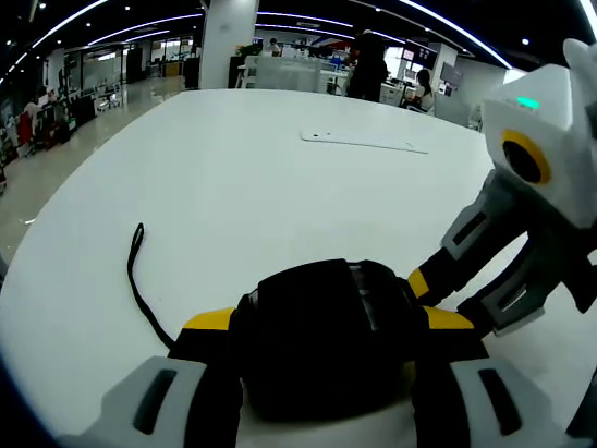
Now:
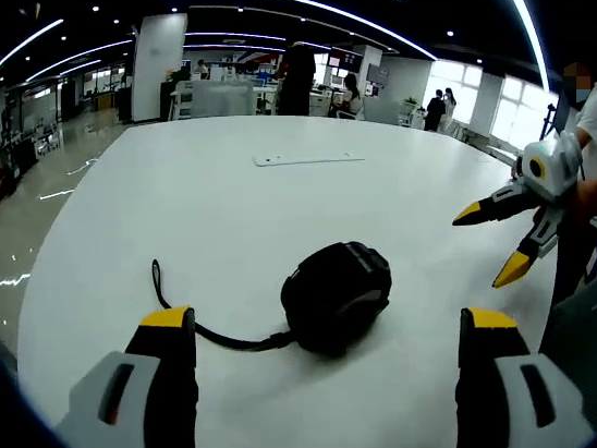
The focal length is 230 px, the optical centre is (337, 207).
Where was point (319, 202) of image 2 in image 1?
[360, 190]
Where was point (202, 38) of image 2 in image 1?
[274, 19]
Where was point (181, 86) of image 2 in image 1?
[250, 61]
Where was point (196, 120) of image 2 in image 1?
[253, 91]
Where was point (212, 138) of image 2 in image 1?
[262, 109]
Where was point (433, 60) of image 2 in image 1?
[506, 68]
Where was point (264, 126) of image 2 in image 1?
[320, 104]
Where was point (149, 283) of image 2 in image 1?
[128, 249]
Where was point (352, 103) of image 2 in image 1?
[424, 99]
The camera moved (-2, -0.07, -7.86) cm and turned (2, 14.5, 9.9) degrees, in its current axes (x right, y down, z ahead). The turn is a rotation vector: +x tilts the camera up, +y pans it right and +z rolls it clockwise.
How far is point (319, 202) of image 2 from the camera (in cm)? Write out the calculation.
Same point in image 1: (360, 190)
Lens distortion: small
Without the rotation = (360, 190) rotated by (-2, -14.5, -9.9) degrees = (299, 199)
Parallax in x = 299 − 319 = -20 px
Pixels from centre = 299 − 337 = -38 px
Depth = (focal length × move right − pixels from centre × move ahead) ÷ parallax = (230 × (-2) − (-38) × (-7.86)) ÷ (-20) = (-460 − 298.68) ÷ (-20) = -758.68 ÷ (-20) = 37.9 cm
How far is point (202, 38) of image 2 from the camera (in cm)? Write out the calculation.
Same point in image 1: (274, 19)
Lens distortion: too large to triangulate
Depth ≈ 424.0 cm
